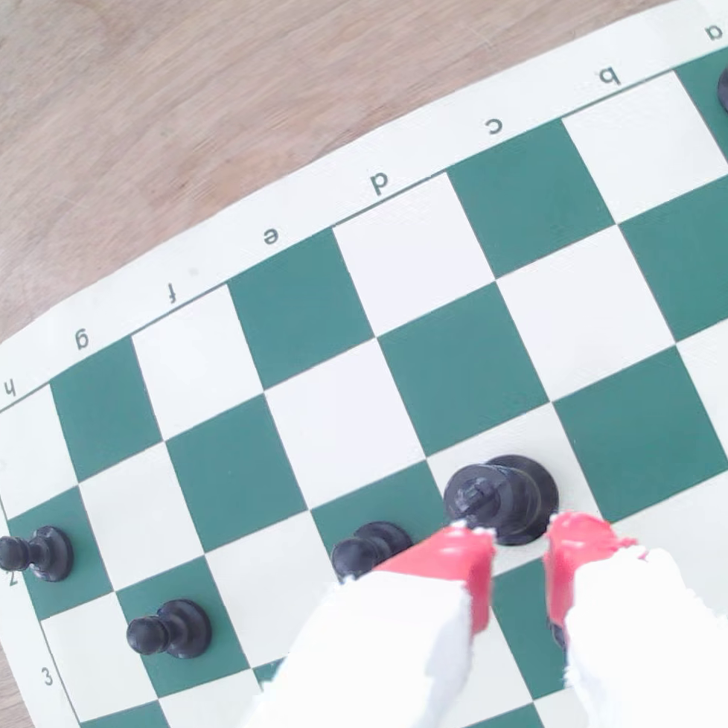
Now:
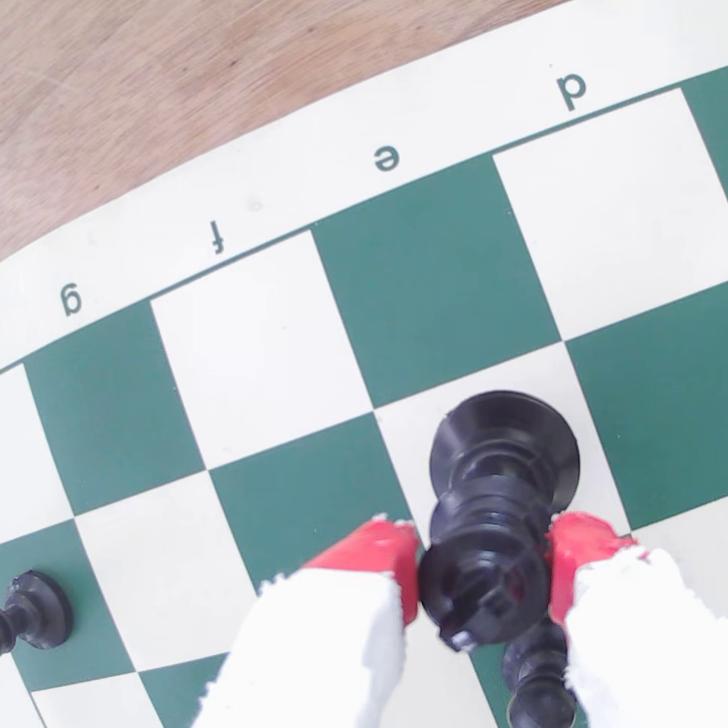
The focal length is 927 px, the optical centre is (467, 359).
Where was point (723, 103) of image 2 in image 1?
[475, 178]
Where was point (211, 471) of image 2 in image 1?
[166, 442]
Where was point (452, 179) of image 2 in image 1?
[308, 245]
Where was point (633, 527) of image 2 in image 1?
[428, 456]
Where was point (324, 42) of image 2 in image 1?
[235, 168]
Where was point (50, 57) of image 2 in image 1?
[68, 186]
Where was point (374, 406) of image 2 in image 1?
[263, 389]
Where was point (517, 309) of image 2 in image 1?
[347, 320]
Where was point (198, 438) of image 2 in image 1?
[159, 421]
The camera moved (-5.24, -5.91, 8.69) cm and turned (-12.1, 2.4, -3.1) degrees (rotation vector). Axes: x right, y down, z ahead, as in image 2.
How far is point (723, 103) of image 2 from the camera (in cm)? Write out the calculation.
In image 1: (475, 178)
Lens distortion: too large to triangulate
Estimated depth ≈ 16.1 cm
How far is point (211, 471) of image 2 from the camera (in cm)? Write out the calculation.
In image 1: (166, 442)
Lens distortion: too large to triangulate
Estimated depth ≈ 17.9 cm
